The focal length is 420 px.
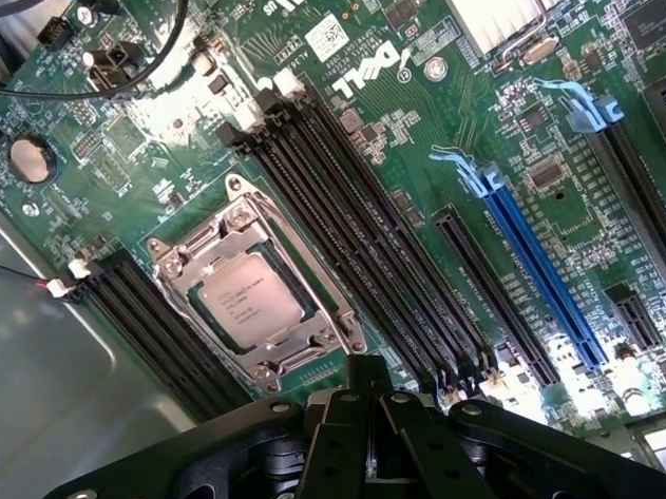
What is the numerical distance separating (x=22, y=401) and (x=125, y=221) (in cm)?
9.3

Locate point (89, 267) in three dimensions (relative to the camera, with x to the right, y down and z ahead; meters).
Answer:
(-0.114, 0.008, 0.193)

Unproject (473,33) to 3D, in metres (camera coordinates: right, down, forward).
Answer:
(0.046, -0.071, 0.135)

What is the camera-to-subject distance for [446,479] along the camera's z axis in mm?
73

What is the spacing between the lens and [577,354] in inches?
7.13

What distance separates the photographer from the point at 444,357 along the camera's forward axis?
0.192m

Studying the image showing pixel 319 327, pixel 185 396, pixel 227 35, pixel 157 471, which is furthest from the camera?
pixel 185 396

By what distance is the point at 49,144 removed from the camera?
19.7 centimetres

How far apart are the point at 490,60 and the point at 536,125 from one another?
1.13 inches

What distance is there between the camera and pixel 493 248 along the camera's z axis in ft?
0.564

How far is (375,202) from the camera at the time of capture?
0.169m

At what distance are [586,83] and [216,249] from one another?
0.160 m

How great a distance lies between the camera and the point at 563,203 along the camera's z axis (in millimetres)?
160

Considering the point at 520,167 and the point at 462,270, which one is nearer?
the point at 520,167

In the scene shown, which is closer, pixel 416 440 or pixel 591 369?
pixel 416 440

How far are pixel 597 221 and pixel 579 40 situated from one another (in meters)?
0.066

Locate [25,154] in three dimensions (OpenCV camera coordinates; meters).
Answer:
(-0.146, -0.045, 0.196)

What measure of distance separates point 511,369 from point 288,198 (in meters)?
0.126

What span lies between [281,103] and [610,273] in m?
0.146

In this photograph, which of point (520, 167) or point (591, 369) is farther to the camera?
point (591, 369)

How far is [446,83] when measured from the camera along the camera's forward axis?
153 mm

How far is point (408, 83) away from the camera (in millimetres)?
156

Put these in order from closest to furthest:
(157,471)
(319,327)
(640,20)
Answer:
(157,471) → (640,20) → (319,327)
